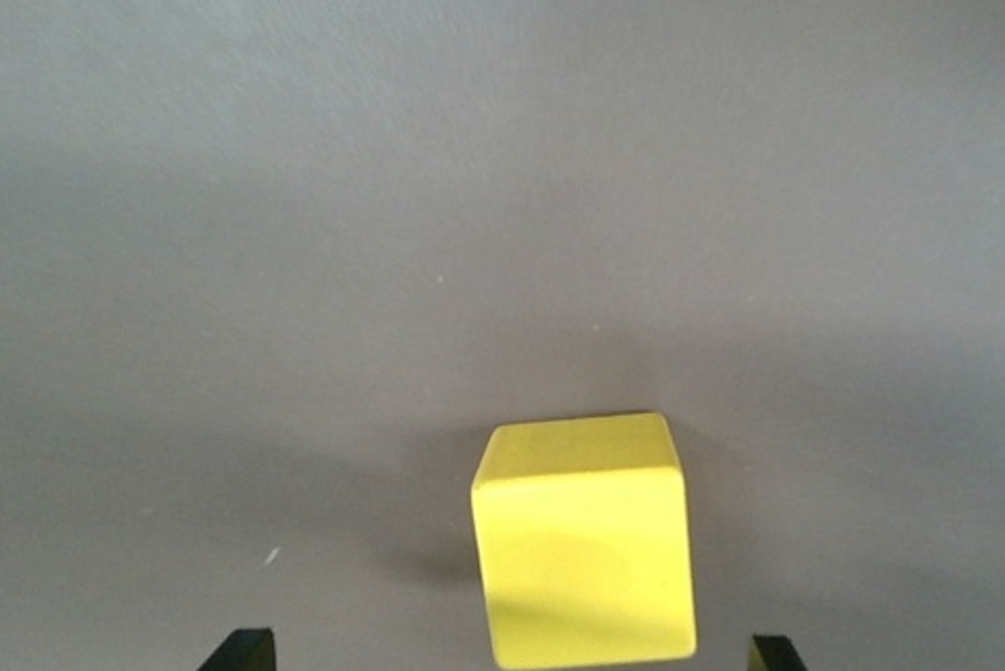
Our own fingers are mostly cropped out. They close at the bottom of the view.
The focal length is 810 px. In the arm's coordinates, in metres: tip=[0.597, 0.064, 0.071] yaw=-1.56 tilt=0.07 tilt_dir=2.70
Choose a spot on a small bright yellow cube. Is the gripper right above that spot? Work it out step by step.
Small bright yellow cube: pixel (586, 539)
Spot straight below the gripper: (529, 592)
Error right in the picture ≈ 0.014 m
Error up in the picture ≈ 0.014 m
Picture right, in the arm's axes = (cos(yaw), sin(yaw)) = (cos(-1.56), sin(-1.56)) = (0.011, -1.000)
Picture up, in the arm's axes = (-sin(yaw), cos(yaw)) = (1.000, 0.011)
Move = error right × picture right + error up × picture up = 0.014 × (0.011, -1.000) + 0.014 × (1.000, 0.011) = (0.014, -0.014) m
New position = tip + move = (0.597, 0.064) + (0.014, -0.014) = (0.611, 0.050) m
Distance to move = √(0.014² + (-0.014)²) = 0.01980 m
Lined up (within 0.02 m)? 0.01980 < 0.02, so yes
